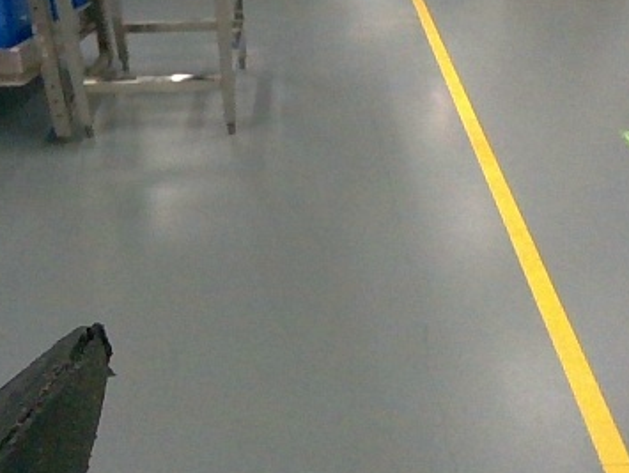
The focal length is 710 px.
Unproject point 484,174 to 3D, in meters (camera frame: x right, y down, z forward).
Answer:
(0.505, -0.186, 2.102)

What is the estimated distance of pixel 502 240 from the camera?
1825 mm

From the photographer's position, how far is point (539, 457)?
50.79 inches

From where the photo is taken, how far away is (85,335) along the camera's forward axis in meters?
0.094

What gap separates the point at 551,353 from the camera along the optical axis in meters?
1.500

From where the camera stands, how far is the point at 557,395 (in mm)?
1405

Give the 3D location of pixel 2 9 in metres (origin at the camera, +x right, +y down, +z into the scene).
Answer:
(-0.881, -0.643, 1.981)

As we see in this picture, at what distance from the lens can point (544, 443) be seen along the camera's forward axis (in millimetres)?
1315

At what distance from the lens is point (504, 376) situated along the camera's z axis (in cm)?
145.0

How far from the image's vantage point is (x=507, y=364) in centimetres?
147.7

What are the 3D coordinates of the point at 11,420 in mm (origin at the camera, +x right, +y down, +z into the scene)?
(-33, 20, 79)

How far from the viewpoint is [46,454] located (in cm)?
8.3
